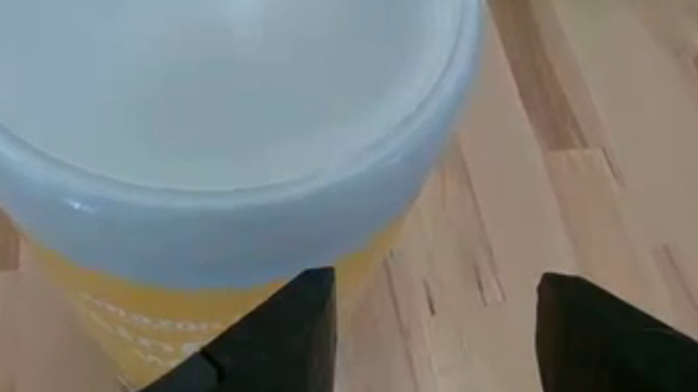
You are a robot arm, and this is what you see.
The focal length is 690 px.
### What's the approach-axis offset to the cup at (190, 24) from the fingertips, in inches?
About 1.1 in

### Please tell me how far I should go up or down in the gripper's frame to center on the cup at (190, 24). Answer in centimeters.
3.8 cm up

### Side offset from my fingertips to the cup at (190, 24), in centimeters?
4.3 cm to the left

